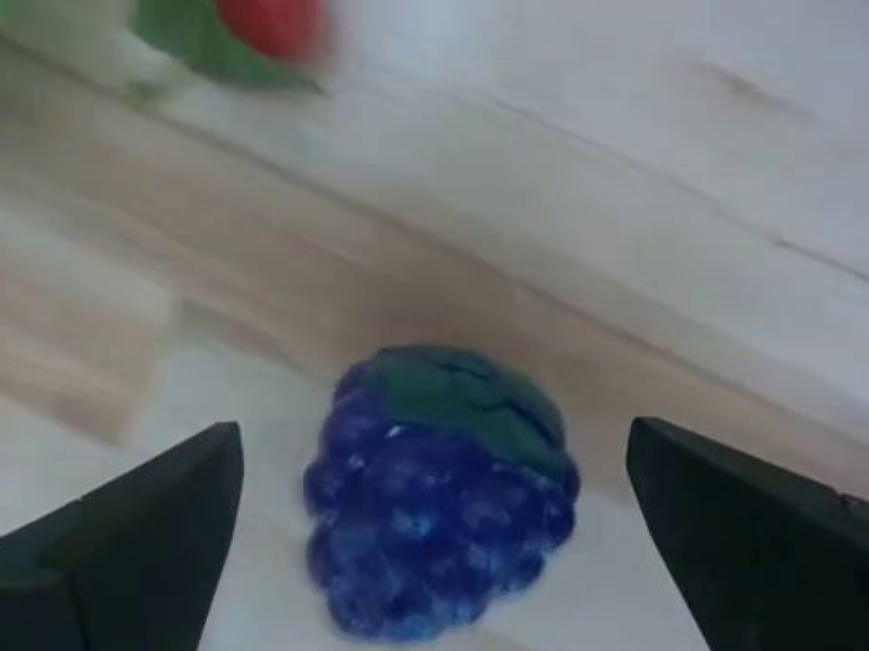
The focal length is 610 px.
[INFO] planar end effector move to the strawberry @ (280, 43): Left 3 centimeters / up 7 centimeters.
[INFO] depth at the strawberry @ (280, 43): 10 centimeters.
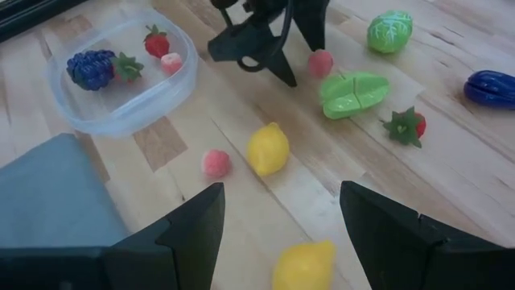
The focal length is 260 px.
[INFO] planar end effector move to the eggplant @ (488, 89): Right 23 centimeters / up 2 centimeters.
[INFO] depth at the strawberry @ (156, 41): 35 centimeters.
